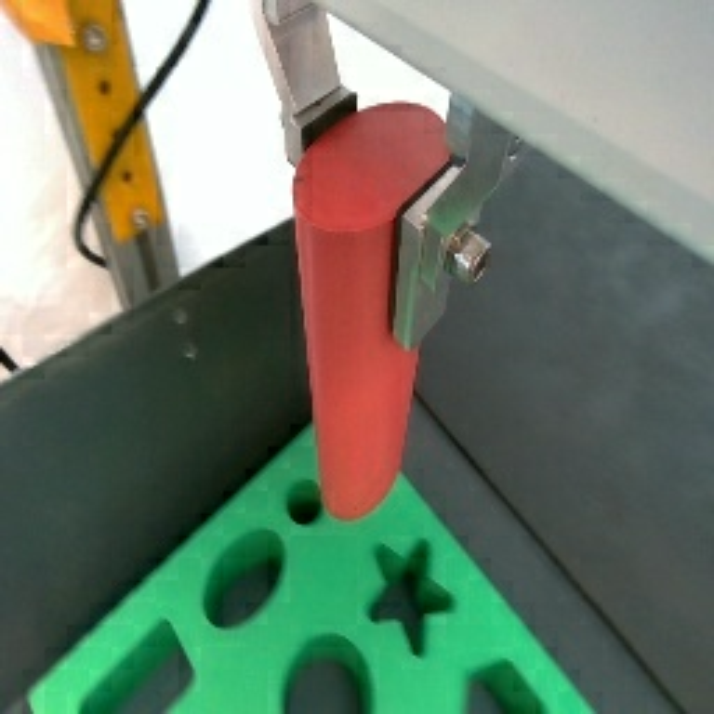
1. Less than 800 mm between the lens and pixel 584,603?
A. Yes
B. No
A.
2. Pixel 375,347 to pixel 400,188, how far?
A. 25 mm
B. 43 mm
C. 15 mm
B.
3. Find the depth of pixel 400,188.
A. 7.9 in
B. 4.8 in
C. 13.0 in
B.
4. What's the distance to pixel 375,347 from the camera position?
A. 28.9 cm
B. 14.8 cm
B.
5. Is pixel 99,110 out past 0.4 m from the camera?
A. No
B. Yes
A.
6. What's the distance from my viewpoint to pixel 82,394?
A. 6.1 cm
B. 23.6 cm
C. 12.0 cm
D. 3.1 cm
B.
